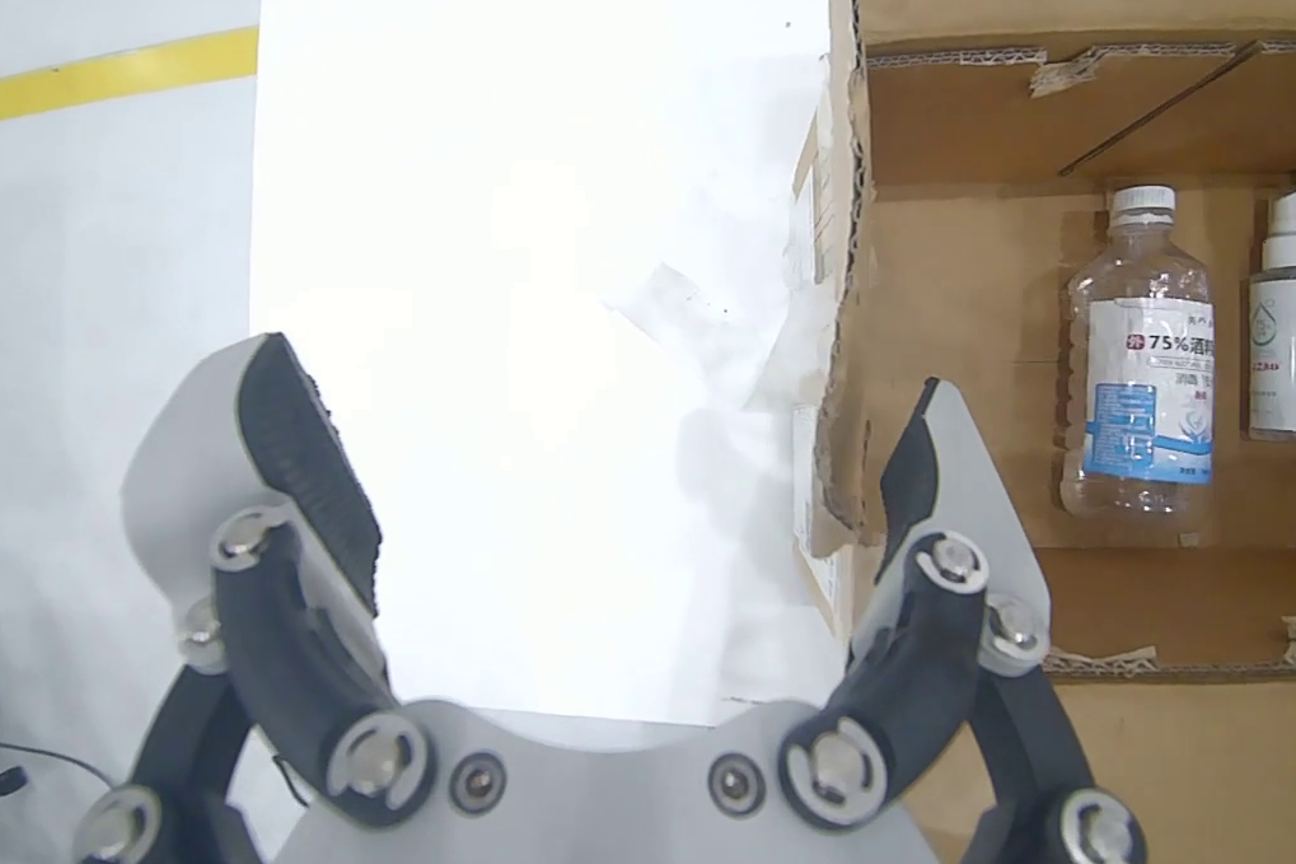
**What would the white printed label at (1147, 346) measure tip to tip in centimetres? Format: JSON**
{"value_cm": 9.0}

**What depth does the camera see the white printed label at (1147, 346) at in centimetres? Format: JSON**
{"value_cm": 29.6}

